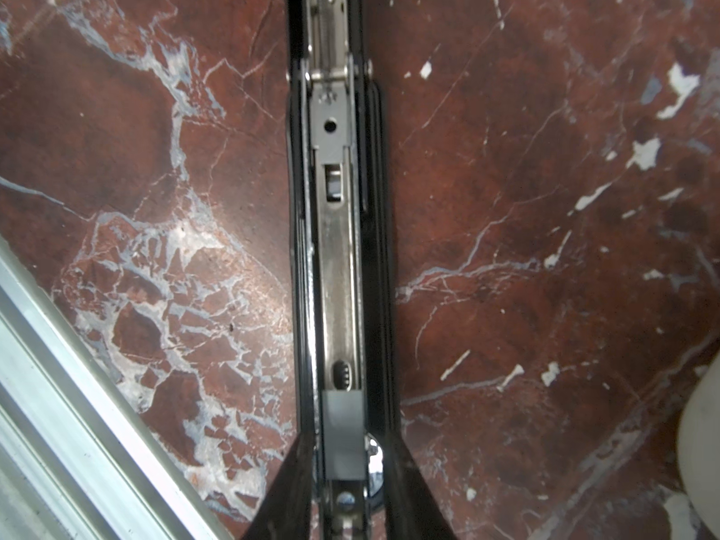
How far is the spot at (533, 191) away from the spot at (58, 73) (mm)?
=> The spot at (58, 73) lies at a distance from the spot at (533, 191) of about 198 millimeters.
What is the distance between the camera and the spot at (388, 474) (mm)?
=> The picture puts the spot at (388, 474) at a depth of 80 millimeters.
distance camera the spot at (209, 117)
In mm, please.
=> The spot at (209, 117) lies at roughly 121 millimeters from the camera.
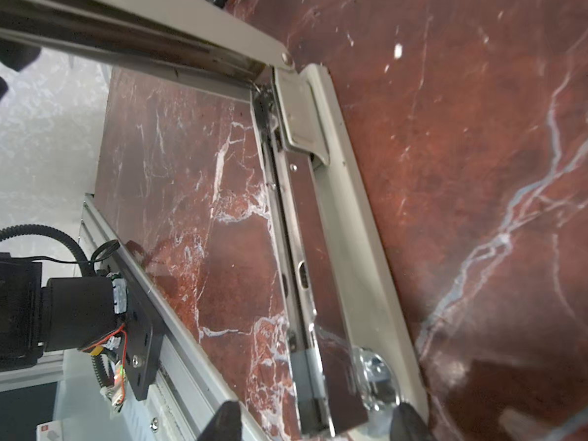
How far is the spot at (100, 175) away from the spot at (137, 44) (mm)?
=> The spot at (137, 44) lies at a distance from the spot at (100, 175) of about 466 millimeters.
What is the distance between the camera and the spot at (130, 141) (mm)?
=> The picture puts the spot at (130, 141) at a depth of 406 millimeters.
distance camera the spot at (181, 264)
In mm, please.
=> The spot at (181, 264) lies at roughly 268 millimeters from the camera.
